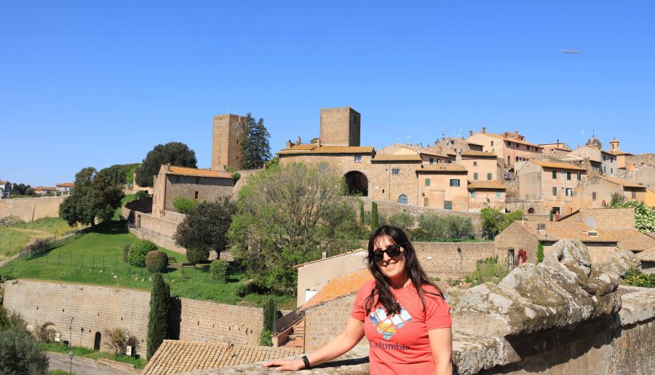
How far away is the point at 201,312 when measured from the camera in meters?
28.3

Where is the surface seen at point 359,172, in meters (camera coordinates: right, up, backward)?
(3.50, 1.57, -56.88)

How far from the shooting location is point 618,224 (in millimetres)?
33938

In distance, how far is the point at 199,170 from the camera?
5797cm

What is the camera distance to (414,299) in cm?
265

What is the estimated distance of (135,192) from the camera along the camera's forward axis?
7288 cm

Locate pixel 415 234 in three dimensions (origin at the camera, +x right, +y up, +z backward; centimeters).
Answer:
(693, -374, -4162)

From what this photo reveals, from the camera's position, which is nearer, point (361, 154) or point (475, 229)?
point (475, 229)

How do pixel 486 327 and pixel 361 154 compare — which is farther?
pixel 361 154

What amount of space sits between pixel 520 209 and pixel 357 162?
53.5 ft

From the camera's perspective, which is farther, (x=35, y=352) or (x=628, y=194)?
(x=628, y=194)

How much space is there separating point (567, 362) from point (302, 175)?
31.6m

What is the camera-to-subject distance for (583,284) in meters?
3.98

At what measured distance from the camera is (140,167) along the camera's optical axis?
76.1 m

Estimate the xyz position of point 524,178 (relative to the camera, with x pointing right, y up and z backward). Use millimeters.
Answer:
(20457, 908, -54719)

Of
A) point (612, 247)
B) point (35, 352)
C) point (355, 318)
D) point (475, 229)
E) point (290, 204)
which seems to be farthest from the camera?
point (475, 229)

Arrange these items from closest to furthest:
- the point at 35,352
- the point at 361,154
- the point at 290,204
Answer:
the point at 35,352 < the point at 290,204 < the point at 361,154

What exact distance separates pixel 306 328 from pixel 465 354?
42.6 feet

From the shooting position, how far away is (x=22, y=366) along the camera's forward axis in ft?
73.7

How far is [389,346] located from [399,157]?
50.6 m

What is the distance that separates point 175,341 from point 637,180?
174 feet

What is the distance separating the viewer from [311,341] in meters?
15.3

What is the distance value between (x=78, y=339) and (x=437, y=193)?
107 ft
